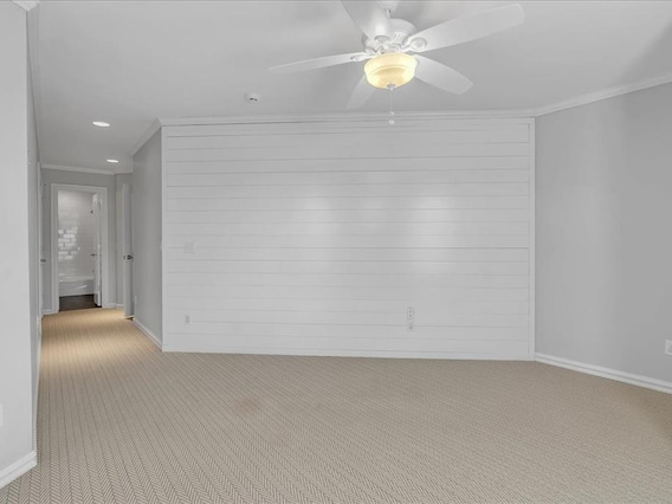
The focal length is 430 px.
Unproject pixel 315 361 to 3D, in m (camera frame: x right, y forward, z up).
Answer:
(-0.21, 4.44, -1.14)

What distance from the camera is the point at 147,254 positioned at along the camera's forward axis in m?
5.68

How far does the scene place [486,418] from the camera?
295cm

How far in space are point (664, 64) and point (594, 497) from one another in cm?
311

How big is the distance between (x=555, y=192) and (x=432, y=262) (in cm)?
139

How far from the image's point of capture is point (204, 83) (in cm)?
367

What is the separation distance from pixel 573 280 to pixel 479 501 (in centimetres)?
271

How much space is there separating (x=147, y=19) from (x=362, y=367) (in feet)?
10.9

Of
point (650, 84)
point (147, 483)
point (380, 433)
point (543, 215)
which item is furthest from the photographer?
point (543, 215)

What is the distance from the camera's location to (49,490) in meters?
2.18

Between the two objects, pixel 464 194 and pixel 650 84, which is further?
pixel 464 194

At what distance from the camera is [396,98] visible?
3.99 meters

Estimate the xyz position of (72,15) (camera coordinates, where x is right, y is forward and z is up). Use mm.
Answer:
(-1559, 2589, 1400)

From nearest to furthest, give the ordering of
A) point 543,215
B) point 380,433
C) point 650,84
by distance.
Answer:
point 380,433
point 650,84
point 543,215

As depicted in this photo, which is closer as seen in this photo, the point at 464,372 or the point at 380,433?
the point at 380,433

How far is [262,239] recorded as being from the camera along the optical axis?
4.74m

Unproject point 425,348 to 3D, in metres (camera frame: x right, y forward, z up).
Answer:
(0.95, 4.50, -1.03)

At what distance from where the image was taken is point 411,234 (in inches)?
177

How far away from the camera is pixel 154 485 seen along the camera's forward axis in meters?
2.20

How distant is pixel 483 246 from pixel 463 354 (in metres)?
1.15

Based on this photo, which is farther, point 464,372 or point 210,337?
point 210,337

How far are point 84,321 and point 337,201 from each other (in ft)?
15.9

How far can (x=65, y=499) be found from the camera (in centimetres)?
210
